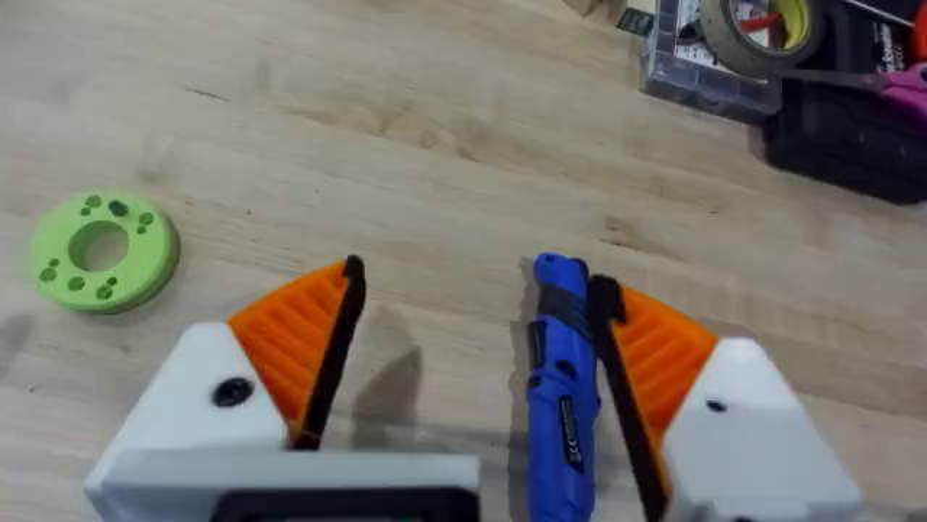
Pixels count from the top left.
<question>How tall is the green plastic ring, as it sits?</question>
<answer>About 2.3 centimetres</answer>
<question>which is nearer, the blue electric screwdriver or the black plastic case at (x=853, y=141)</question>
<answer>The blue electric screwdriver</answer>
